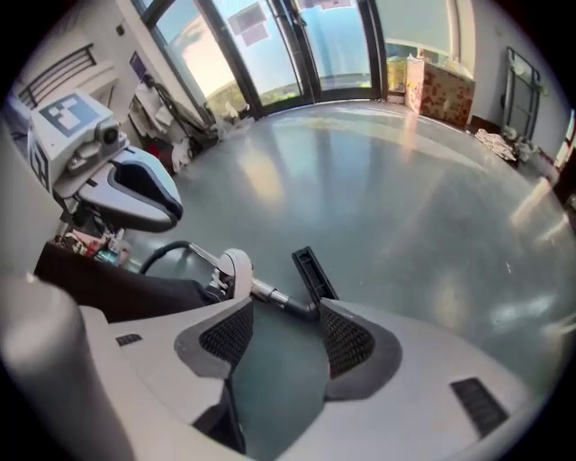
farther item, the wand at (269, 295) vs the spot at pixel (253, 116): spot at pixel (253, 116)
nearest to cam (the spot at pixel (230, 208)|the white shoe at (235, 270)): white shoe at (235, 270)
depth gap the spot at pixel (278, 154) vs the spot at pixel (223, 231) (centimeters): 21.2
camera-to-black elbow at (302, 310) distance (centimeters): 27.4
Distance (the wand at (269, 295), the black elbow at (302, 310)) (centimeters): 8.8
sensor-to-spot at pixel (197, 192) distance (centimeters): 85.8
